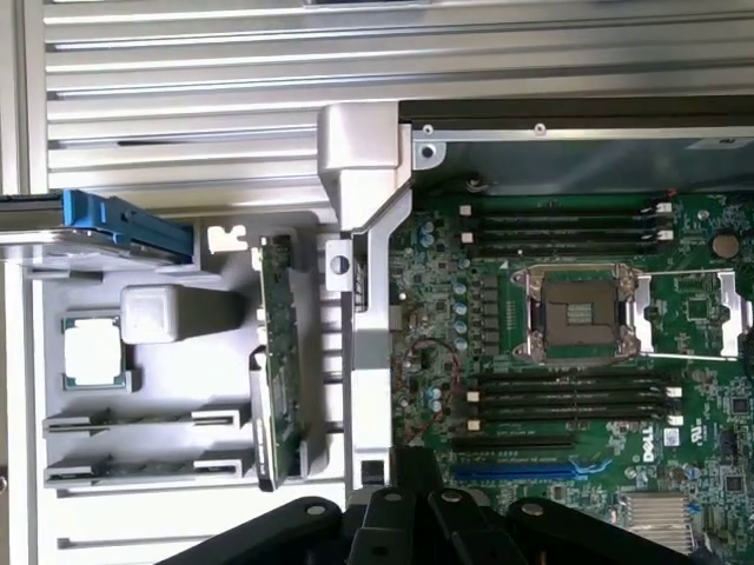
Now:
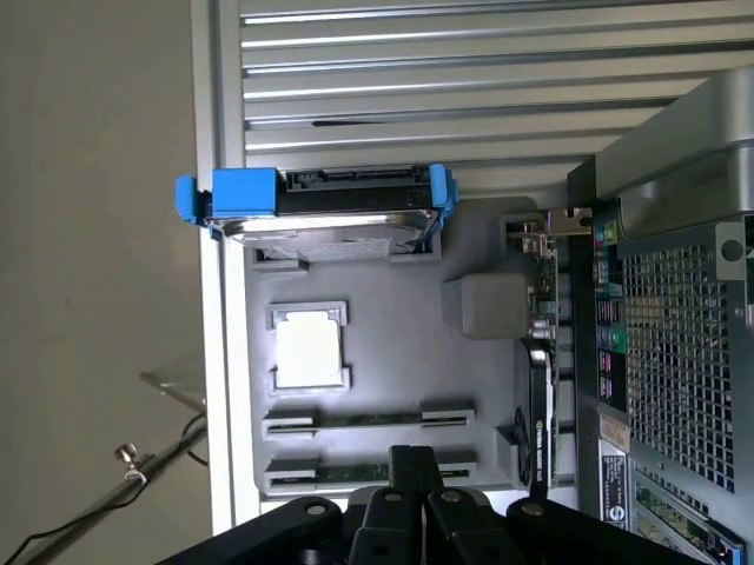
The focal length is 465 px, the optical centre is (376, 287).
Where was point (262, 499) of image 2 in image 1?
[61, 495]
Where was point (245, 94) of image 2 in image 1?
[49, 116]
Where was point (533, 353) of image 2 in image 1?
[254, 356]
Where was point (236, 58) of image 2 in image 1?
[41, 81]
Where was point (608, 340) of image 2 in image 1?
hidden
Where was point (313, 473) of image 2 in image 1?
[90, 470]
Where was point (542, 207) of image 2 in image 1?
[322, 222]
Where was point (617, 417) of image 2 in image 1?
hidden
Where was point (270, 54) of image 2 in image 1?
[75, 78]
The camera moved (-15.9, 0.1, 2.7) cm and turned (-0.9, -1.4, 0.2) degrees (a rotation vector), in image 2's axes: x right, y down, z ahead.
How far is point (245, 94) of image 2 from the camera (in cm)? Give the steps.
Same point in image 1: (49, 116)
Lens distortion: small
Corrected for the turn = (49, 116) rotated by (0.9, 1.4, -0.2) degrees = (63, 112)
Shift in x = 63 - 245 = -182 px
Pixels from centre = 63 - 376 = -313 px
Depth = (focal length * move right - pixels from centre * move ahead) / shift = (465 * (-15.9) - (-313) * 2.7) / (-182) = (-7393.5 - (-845.1)) / (-182) = -6548.4 / (-182) = 36.0 cm
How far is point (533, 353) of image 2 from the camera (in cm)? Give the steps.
Same point in image 1: (254, 356)
Lens distortion: small
Corrected for the turn = (254, 356) rotated by (0.9, 1.4, -0.2) degrees = (267, 349)
Shift in x = 267 - 533 = -266 px
Pixels from centre = 267 - 376 = -109 px
Depth = (focal length * move right - pixels from centre * move ahead) / shift = (465 * (-15.9) - (-109) * 2.7) / (-266) = (-7393.5 - (-294.3)) / (-266) = -7099.2 / (-266) = 26.7 cm
